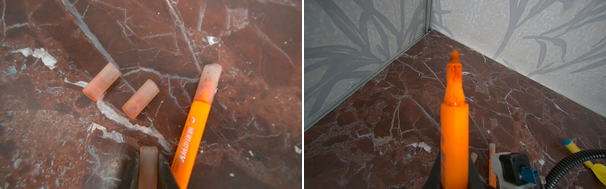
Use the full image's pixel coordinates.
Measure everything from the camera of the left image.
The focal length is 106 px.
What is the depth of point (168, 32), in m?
0.119
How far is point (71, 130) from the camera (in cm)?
10.4
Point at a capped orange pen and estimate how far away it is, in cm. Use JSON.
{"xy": [196, 131], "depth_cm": 8.8}
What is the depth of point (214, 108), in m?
0.104
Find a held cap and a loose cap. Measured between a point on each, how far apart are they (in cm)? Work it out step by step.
Held cap: pixel (148, 158), depth ≈ 9.0 cm
Loose cap: pixel (101, 81), depth ≈ 9.7 cm
Offset in the image plane ≈ 7.5 cm
Depth offset = 9.7 − 9.0 = 0.7 cm
Straight-line distance = √(offset in the image plane² + depth offset²) = √(7.5² + 0.7²) = 7.5 cm
